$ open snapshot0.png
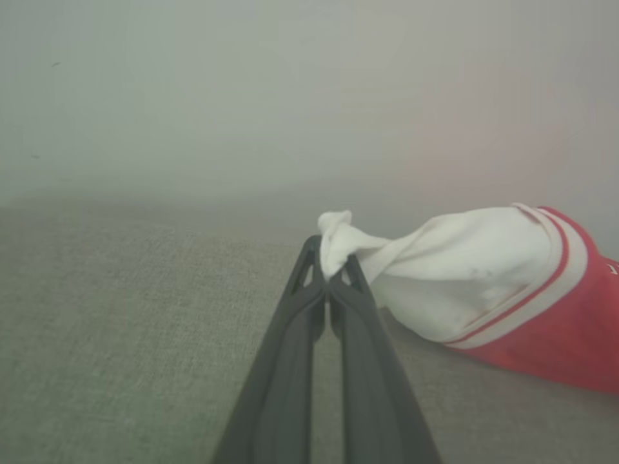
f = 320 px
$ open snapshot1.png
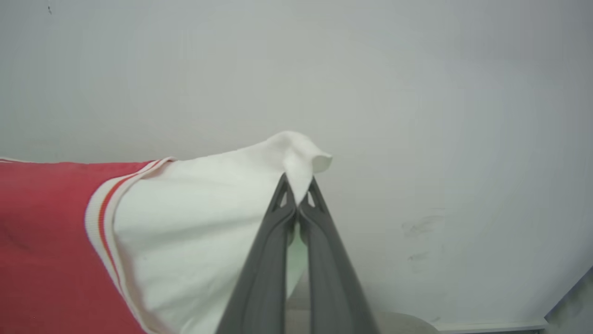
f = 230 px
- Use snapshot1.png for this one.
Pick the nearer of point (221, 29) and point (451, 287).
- Point (221, 29), I think.
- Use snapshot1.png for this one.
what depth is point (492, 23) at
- Around 31.0 cm.
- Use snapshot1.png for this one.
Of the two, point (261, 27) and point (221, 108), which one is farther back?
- Point (221, 108), I'd say.
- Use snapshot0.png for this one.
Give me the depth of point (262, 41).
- It's 26.3 cm away.
